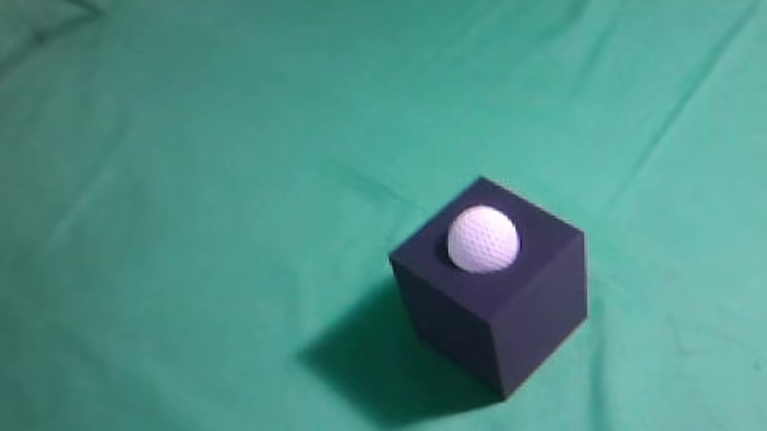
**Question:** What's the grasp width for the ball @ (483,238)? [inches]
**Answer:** Around 1.5 inches across.

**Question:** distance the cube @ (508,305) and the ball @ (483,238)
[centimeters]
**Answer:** ~4.0 centimeters

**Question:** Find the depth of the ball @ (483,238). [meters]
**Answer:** It's 0.412 meters away.

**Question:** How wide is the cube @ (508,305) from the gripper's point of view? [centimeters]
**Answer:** Something like 10.9 centimeters.

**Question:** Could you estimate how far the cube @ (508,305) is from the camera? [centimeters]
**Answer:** Somewhere near 40.0 centimeters.

